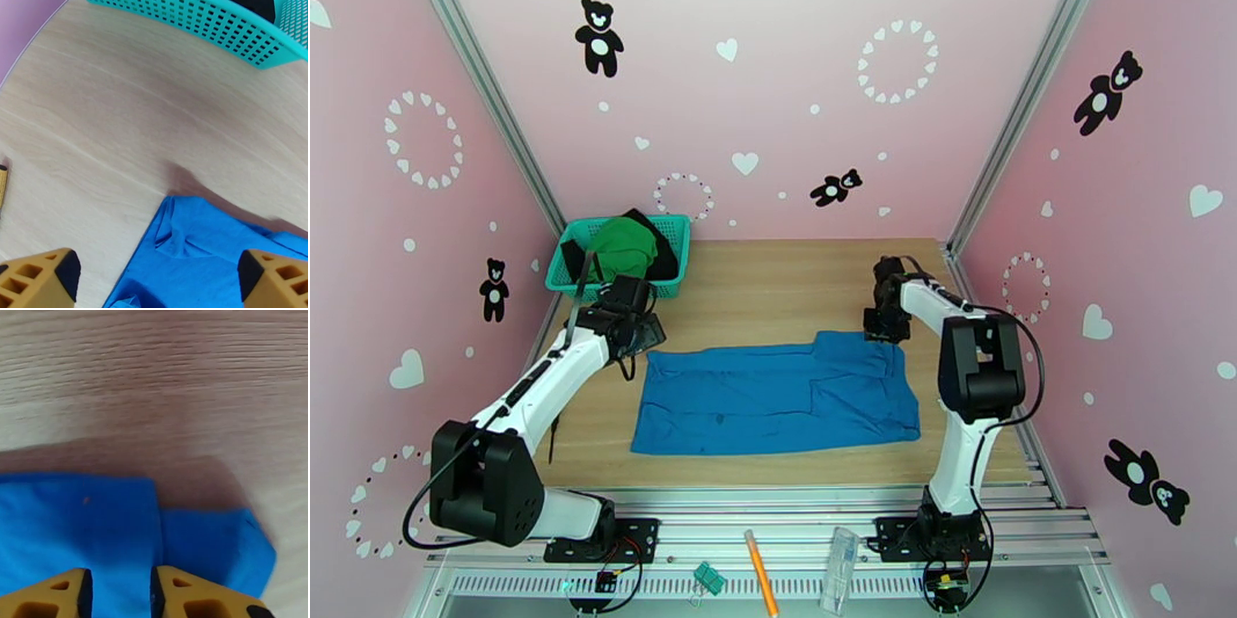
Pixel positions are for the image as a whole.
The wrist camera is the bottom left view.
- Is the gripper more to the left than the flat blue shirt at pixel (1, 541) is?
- no
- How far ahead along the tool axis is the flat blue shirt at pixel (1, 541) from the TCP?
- 0.7 inches
